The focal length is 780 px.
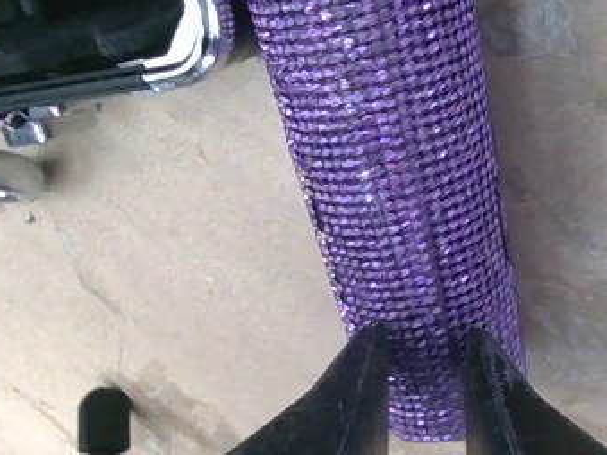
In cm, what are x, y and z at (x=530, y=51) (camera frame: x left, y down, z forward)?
(-4.4, -3.4, 14.5)

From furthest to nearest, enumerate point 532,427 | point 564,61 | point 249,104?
point 249,104
point 564,61
point 532,427

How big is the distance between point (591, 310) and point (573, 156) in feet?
0.119

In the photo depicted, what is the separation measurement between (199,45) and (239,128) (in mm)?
55

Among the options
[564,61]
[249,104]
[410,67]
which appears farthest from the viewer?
[249,104]

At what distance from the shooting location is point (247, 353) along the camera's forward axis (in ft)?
0.757

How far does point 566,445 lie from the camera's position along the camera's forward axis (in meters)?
0.084

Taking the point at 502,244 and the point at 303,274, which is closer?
the point at 502,244

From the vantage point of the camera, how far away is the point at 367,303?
142 mm

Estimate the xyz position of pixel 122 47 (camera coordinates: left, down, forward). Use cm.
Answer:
(3.1, -3.2, 14.5)

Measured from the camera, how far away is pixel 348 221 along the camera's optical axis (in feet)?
0.445

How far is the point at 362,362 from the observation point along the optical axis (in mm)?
119

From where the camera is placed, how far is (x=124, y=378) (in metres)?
0.269

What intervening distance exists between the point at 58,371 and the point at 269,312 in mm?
107

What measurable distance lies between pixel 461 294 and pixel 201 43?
63mm

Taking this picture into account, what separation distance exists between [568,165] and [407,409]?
0.058m

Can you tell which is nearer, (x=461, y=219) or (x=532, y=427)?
(x=532, y=427)

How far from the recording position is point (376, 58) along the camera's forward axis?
0.121 meters

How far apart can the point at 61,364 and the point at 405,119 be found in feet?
0.655

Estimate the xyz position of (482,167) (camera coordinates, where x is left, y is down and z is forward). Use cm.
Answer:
(-3.2, -1.1, 13.4)

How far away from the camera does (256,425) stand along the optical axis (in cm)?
24.5

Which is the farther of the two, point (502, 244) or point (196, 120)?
point (196, 120)

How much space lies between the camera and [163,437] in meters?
0.275
